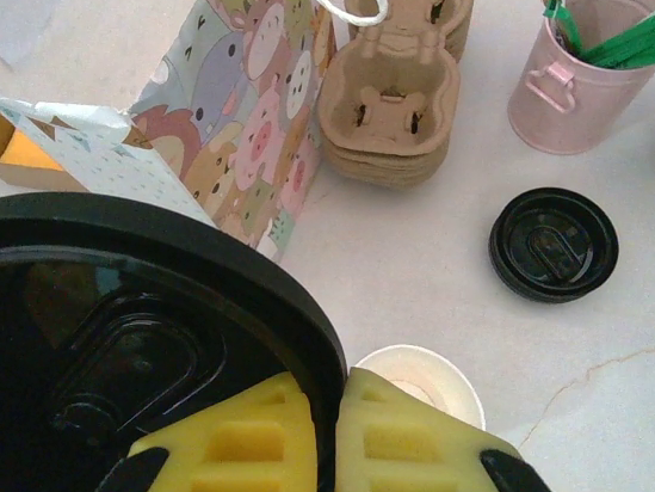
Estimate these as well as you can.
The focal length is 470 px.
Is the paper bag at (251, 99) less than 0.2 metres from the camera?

no

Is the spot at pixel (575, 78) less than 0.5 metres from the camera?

yes

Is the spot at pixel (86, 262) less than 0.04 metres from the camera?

no

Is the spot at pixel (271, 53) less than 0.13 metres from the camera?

no

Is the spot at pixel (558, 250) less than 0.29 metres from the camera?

no

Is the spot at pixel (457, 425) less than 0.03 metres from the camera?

no

